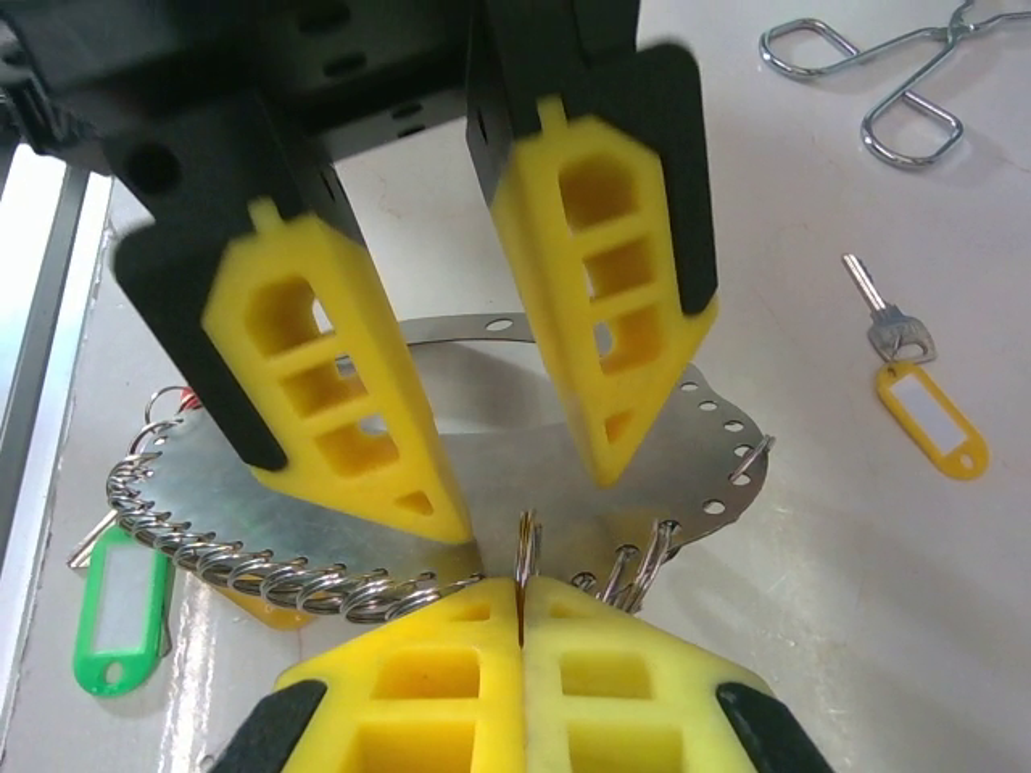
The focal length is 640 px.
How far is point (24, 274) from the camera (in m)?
0.227
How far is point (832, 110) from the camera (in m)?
0.297
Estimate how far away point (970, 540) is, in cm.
21.2
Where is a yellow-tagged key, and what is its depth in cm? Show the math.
Position in the image: (925, 411)
Edge pixels: (886, 366), (978, 474)
Apparent size = √((978 − 886)² + (474 − 366)²) = 142 px
True size ≈ 4.8 cm
Distance = focal length × true size / apparent size = 640 × 4.8 / 142 = 21.6 cm
